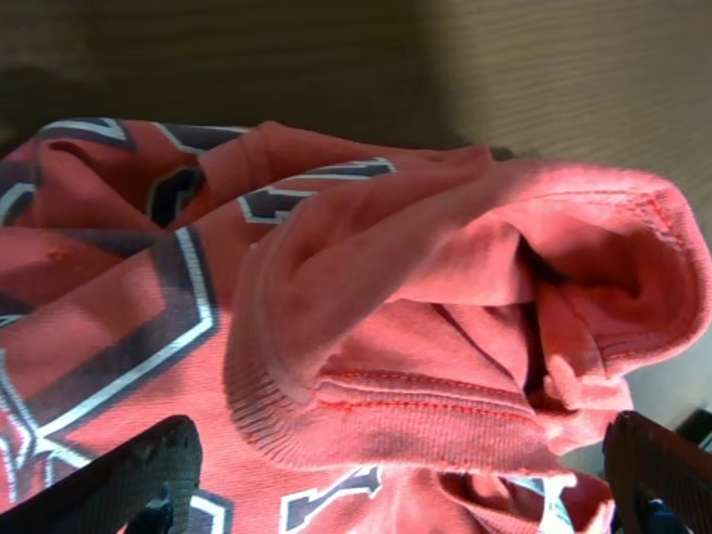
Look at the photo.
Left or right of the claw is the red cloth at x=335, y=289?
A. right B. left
B. left
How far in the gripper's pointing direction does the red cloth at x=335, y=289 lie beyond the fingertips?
0.011 m
